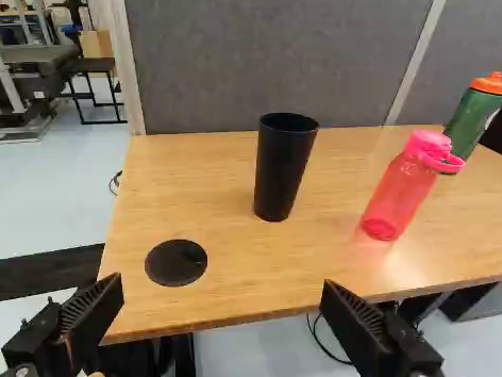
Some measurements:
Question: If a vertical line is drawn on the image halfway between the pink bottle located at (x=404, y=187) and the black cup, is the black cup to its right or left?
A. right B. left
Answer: B. left

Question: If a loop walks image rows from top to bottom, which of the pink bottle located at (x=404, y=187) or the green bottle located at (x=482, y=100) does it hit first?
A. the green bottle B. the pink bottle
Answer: A. the green bottle

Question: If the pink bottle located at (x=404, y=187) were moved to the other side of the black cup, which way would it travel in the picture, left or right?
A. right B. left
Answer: B. left

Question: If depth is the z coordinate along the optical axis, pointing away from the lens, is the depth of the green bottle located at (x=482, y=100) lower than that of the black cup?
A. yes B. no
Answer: B. no

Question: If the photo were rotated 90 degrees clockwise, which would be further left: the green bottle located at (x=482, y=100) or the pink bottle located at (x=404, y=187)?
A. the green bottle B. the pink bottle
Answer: B. the pink bottle

